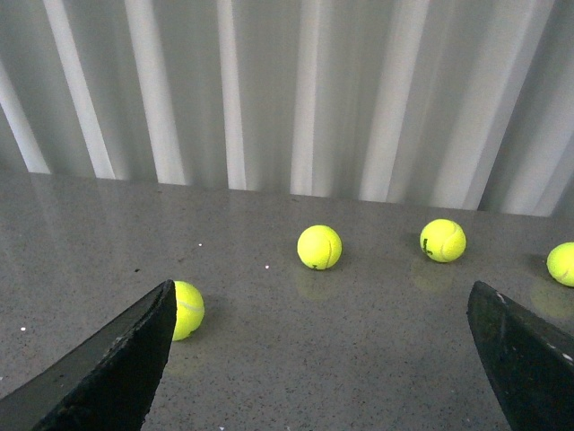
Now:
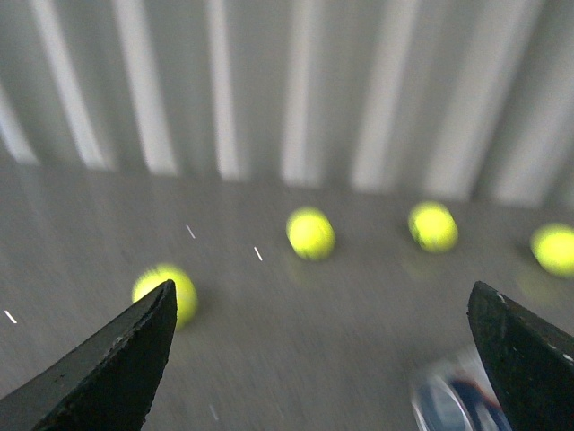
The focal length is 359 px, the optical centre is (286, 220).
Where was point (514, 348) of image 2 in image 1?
on the gripper
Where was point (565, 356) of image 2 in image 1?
on the gripper
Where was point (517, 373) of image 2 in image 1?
on the gripper
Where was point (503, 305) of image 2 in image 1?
on the gripper
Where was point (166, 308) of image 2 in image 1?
on the gripper
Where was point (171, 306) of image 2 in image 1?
on the gripper
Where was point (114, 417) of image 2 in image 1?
on the gripper
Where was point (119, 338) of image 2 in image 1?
on the gripper
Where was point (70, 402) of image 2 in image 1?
on the gripper
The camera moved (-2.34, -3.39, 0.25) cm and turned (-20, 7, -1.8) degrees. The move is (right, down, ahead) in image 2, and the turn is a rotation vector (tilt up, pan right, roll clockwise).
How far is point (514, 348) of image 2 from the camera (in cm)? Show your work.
Match in image 1: it moves with the camera, so can't triangulate
Depth by eye ≈ 8.2 cm
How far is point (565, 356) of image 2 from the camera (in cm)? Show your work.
Match in image 1: it moves with the camera, so can't triangulate
Depth by eye ≈ 7.0 cm
